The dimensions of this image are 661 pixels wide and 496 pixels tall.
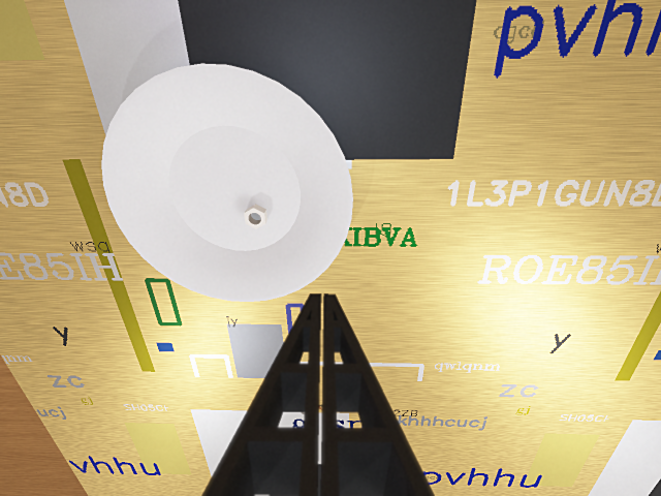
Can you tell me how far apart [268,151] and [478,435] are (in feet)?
1.04

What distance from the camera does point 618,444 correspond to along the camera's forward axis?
0.34 m

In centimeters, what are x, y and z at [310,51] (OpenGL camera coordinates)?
(-1.1, 10.4, -19.4)

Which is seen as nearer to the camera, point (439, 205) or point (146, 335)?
point (439, 205)

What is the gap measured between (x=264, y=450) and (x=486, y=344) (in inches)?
10.30

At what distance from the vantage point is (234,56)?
0.20 m

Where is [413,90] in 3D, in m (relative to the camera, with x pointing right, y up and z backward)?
(0.045, 0.086, -0.201)

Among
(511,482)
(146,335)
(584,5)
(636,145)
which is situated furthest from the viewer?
(511,482)

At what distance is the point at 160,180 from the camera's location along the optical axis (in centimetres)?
22.6

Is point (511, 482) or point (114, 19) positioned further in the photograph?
point (511, 482)

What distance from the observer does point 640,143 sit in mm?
210

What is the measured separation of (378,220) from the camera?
240 millimetres

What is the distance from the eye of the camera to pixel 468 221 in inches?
9.37

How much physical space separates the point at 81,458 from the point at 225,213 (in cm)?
34.7

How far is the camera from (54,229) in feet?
0.83

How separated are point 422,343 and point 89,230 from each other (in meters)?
0.26

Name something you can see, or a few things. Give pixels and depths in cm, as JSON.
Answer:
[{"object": "nut", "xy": [253, 221], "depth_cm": 23.6}, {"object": "plate", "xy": [218, 171], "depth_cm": 22.4}]

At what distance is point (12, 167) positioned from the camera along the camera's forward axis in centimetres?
23.3
